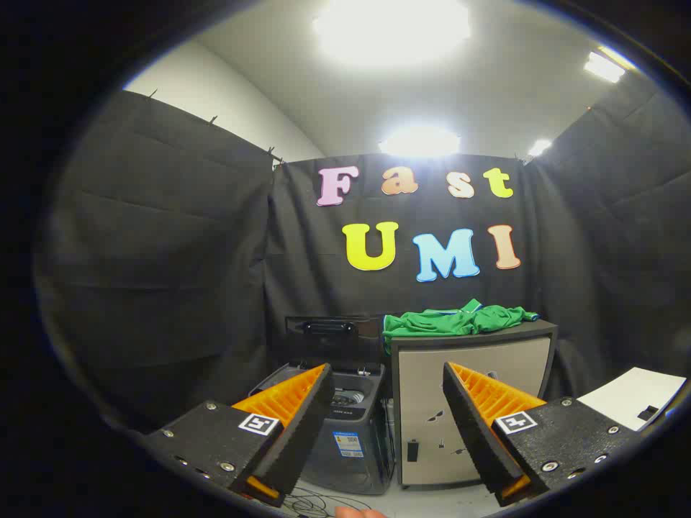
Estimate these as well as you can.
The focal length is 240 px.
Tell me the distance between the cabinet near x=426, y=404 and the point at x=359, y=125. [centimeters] about 322 centimeters
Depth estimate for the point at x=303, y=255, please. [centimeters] about 137 centimeters
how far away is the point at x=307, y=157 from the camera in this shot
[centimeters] about 264 centimeters
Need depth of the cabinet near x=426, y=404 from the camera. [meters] about 0.39 meters
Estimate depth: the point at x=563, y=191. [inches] about 36 inches
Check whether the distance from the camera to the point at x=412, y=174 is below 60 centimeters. no
